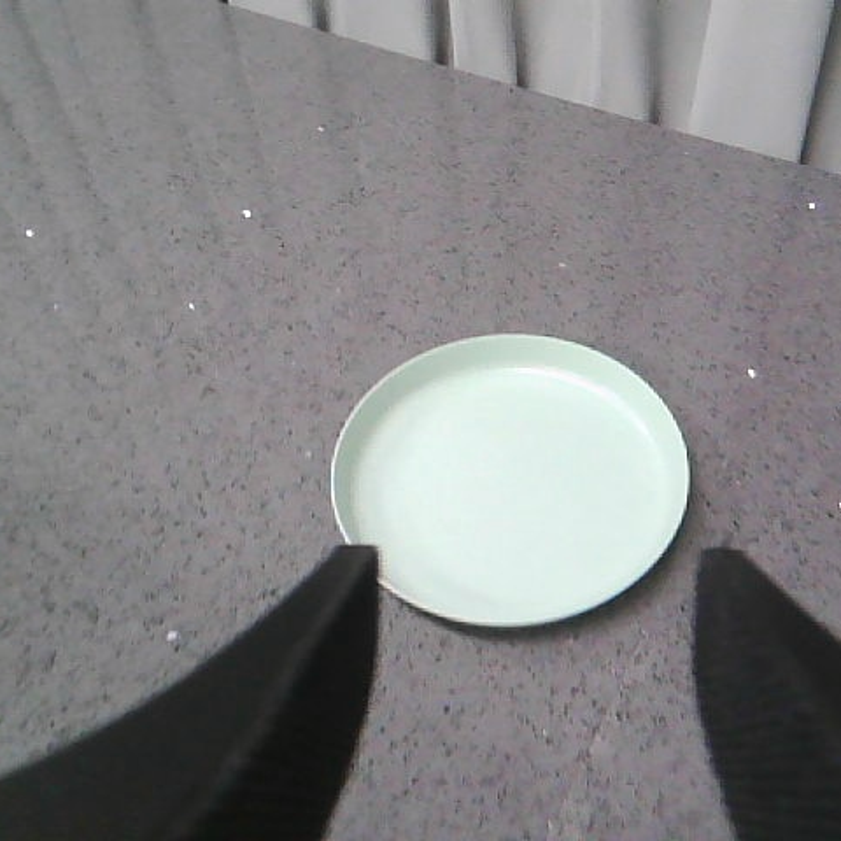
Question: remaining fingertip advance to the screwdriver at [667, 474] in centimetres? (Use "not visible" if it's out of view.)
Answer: not visible

Question: Find the plate. Give the pixel, then the depth in centimetres. (Use "not visible" if it's out of view.)
Answer: [510, 479], 46.3 cm

